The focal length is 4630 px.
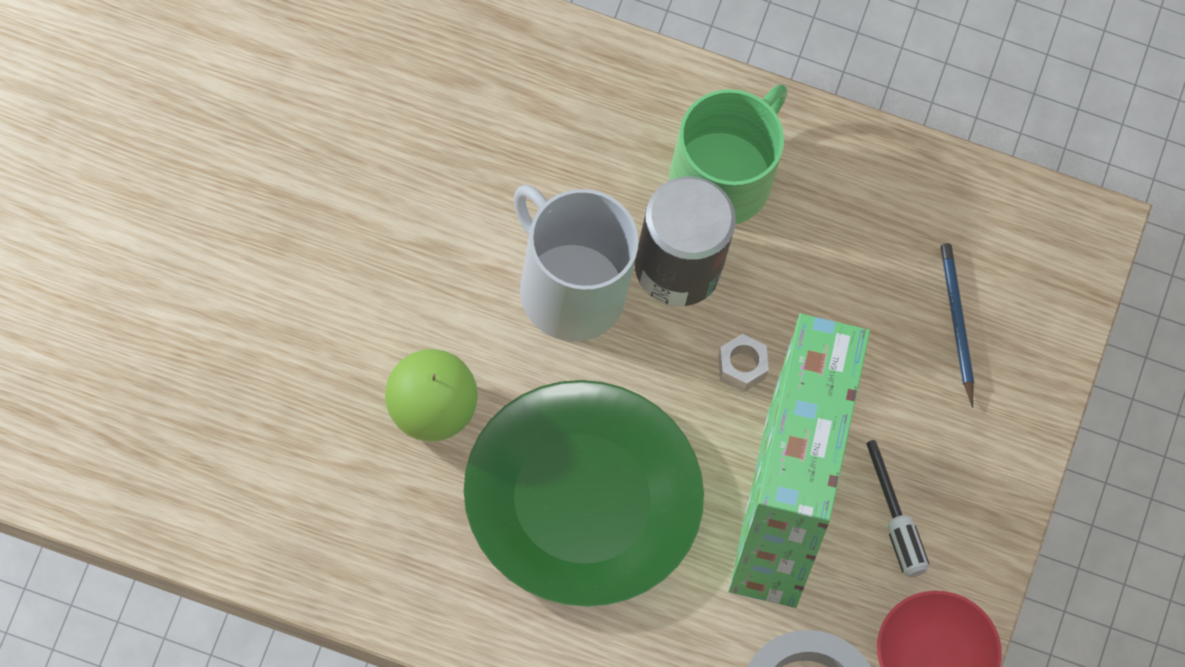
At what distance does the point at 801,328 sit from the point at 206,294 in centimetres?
52.6

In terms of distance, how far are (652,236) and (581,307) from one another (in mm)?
82

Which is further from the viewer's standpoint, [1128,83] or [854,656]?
[1128,83]

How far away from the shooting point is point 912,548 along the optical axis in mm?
3795

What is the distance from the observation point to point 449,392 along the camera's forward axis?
12.349 ft

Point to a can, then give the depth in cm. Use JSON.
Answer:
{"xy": [684, 241], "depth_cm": 378.6}

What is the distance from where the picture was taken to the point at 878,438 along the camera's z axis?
3854 millimetres

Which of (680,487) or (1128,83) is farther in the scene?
(1128,83)

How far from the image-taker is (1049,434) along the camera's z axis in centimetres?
386.8

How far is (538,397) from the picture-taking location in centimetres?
382.3

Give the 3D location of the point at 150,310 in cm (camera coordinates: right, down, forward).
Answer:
(-36.7, -1.9, 384.2)

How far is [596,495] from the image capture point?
3.809 metres

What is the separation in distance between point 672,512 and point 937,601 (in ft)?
0.750

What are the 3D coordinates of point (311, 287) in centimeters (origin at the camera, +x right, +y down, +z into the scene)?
(-23.4, -3.8, 386.2)

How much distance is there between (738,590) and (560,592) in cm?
14.6

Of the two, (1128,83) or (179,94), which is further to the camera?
(1128,83)

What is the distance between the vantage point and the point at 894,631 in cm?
377.7

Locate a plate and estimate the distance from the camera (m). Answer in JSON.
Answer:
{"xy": [583, 493], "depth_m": 3.809}

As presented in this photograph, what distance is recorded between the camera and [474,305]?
12.690 feet
